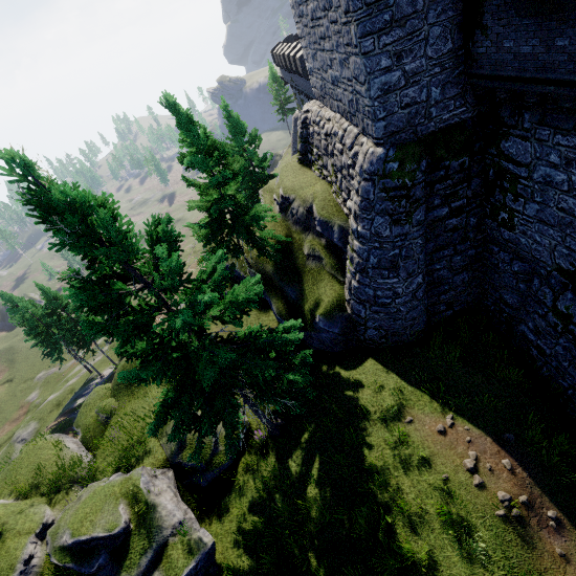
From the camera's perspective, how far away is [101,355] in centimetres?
5079

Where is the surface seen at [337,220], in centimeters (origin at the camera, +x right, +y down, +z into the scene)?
(218, -299, 1490)

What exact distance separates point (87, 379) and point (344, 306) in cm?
4104

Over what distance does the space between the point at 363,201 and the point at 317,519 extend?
35.0ft

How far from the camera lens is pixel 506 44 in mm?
8646

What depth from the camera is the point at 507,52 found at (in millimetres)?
8720

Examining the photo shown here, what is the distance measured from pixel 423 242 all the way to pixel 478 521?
864cm

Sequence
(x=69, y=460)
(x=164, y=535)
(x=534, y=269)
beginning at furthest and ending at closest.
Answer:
(x=69, y=460) → (x=534, y=269) → (x=164, y=535)

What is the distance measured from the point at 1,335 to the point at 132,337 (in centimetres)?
8971

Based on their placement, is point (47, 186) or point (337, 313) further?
point (337, 313)

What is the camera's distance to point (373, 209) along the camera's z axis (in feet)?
39.4

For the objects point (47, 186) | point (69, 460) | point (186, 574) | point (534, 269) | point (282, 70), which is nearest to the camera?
point (47, 186)

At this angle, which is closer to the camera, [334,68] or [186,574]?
[186,574]

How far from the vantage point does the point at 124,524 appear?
1092 centimetres

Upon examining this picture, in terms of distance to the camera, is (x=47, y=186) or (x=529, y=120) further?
(x=529, y=120)

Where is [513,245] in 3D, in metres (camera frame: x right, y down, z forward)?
(8.13, -1.54, 12.39)

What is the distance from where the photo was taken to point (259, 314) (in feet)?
67.8

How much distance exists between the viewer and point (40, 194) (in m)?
6.27

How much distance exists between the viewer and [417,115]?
1092 cm

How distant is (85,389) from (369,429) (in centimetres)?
3845

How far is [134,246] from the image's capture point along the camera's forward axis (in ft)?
24.2

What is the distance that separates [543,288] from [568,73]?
662 cm

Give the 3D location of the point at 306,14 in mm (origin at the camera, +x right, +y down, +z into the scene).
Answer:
(751, -11463, 13985)
